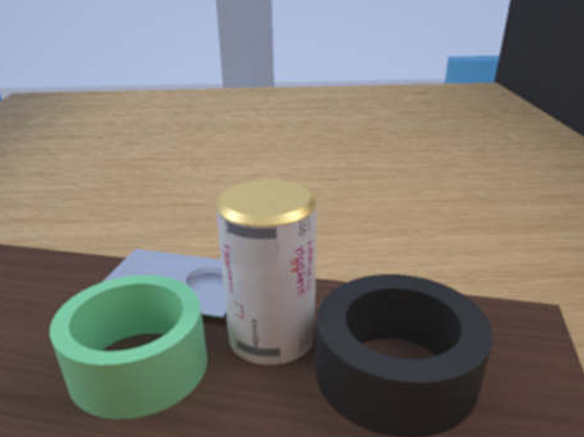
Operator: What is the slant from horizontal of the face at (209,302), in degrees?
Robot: 0°
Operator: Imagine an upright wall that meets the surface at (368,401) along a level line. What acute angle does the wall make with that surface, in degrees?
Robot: 0°
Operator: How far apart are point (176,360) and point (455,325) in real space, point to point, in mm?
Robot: 188 mm
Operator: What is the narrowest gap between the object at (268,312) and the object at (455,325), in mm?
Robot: 7 mm
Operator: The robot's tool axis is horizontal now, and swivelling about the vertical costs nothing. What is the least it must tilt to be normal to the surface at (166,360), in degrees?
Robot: 0°
